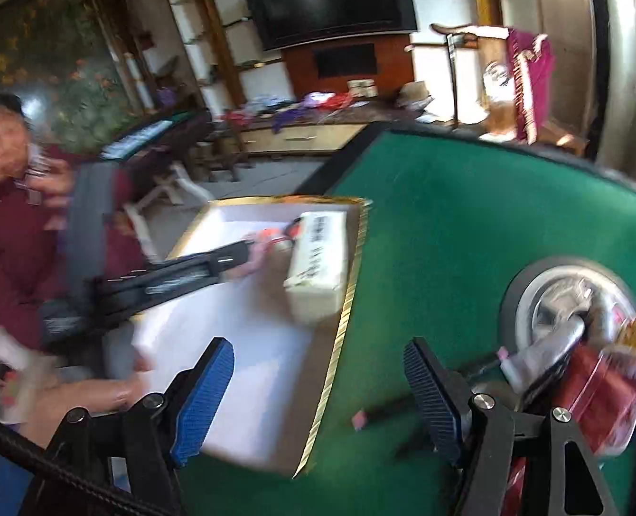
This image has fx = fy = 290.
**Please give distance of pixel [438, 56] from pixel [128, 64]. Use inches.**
107.4 in

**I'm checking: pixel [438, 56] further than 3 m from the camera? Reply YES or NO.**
NO

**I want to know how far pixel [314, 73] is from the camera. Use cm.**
193.5 cm

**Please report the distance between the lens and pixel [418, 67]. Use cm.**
158.9 cm

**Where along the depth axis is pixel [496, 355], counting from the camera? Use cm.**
21.8 cm

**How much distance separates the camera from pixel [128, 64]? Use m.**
1.932 m

